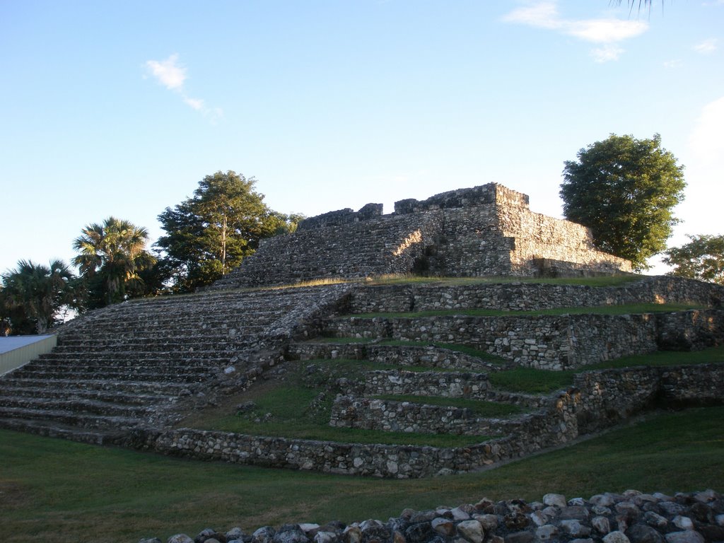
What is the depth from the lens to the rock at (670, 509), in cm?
500.4
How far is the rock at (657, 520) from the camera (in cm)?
485.2
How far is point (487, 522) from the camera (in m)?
4.941
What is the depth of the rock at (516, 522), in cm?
495.7
